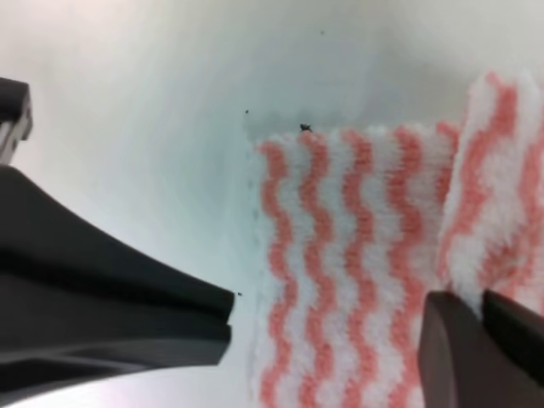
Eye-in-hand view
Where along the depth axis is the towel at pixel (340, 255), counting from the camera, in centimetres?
Around 15.3 centimetres
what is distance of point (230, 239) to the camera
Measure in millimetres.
Around 176 millimetres
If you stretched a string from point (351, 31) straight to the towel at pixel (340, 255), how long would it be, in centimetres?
Around 7.1 centimetres
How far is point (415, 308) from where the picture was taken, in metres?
Around 0.143 metres
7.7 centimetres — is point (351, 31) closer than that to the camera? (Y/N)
N
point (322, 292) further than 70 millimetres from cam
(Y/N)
Y
